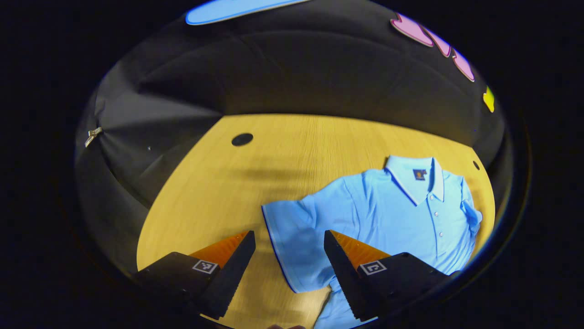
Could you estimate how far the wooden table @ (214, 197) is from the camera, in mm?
219 mm

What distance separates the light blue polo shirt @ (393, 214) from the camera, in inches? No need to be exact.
7 in

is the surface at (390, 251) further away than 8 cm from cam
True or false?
True

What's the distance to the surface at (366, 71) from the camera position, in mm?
199 mm

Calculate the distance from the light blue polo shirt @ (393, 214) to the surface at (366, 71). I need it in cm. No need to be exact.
29 cm

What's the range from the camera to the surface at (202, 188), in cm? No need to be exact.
23 cm

